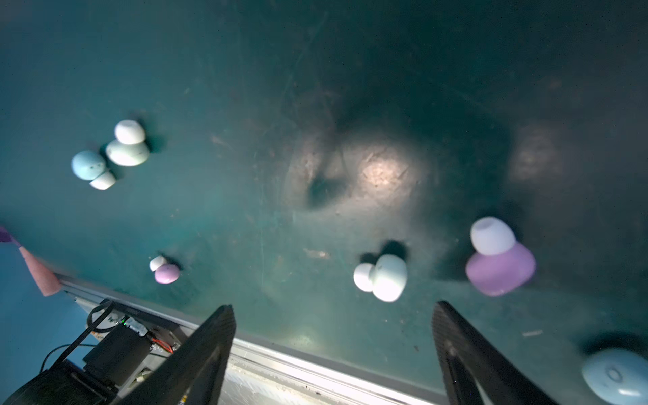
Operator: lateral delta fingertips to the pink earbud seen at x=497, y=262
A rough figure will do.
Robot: Right 58 millimeters.
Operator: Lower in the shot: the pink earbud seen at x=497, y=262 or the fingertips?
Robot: The fingertips.
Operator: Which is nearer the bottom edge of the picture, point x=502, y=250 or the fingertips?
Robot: The fingertips.
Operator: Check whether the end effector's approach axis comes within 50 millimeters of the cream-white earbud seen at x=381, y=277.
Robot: Yes.
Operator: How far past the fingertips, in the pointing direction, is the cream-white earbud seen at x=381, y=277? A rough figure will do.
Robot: 11 millimeters.
